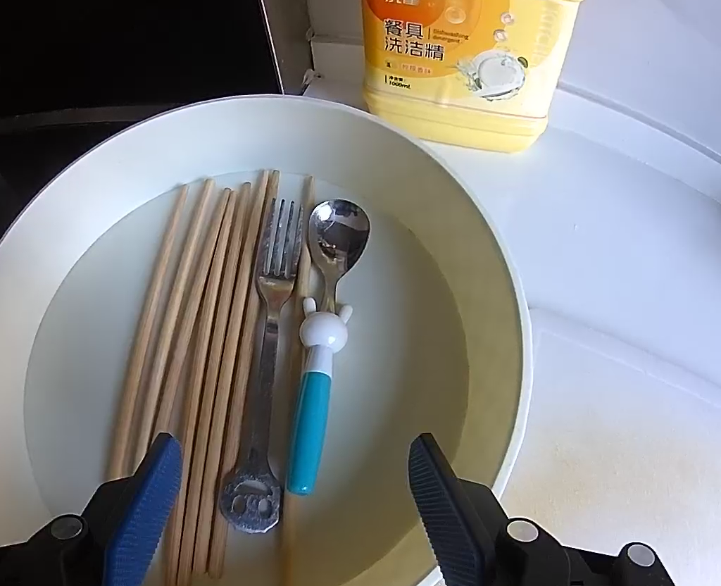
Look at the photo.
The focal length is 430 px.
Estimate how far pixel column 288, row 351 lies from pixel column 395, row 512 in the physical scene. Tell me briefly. Close to 4 inches.
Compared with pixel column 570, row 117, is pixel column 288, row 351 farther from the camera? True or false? False.
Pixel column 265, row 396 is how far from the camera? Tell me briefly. It's roughly 8 inches from the lens.
